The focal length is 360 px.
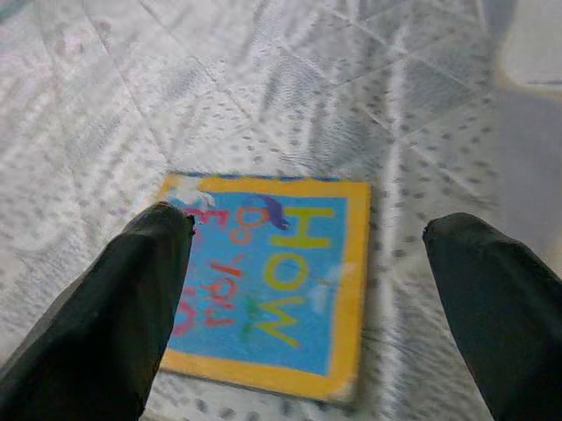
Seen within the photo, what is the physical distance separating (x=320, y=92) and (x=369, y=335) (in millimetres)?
265

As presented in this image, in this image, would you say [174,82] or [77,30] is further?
[77,30]

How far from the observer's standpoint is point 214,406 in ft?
0.733

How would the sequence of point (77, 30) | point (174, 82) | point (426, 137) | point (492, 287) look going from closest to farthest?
1. point (492, 287)
2. point (426, 137)
3. point (174, 82)
4. point (77, 30)

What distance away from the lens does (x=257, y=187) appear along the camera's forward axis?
32.0 cm

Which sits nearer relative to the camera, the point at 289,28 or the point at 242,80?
the point at 242,80

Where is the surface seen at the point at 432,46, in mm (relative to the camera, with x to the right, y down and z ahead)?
(172, -184, 408)

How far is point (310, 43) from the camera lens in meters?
0.460

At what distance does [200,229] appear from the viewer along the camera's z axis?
11.88 inches

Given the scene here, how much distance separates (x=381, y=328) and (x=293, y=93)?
0.893 ft

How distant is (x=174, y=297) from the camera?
0.087m

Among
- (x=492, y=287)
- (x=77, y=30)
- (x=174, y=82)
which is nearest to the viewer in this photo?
(x=492, y=287)

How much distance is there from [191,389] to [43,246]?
0.214 meters

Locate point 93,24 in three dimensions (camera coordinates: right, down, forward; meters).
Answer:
(-0.358, -0.347, 0.673)

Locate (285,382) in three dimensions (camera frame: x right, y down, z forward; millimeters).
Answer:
(2, 107, 216)

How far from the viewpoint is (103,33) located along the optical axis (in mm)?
630

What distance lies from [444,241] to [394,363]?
0.161 metres

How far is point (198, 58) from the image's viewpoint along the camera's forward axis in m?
0.497

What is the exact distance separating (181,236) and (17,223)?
0.371 meters

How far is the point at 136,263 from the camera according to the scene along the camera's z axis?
6.7 centimetres

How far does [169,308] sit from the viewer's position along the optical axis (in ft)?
0.272

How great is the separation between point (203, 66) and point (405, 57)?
25.9 centimetres
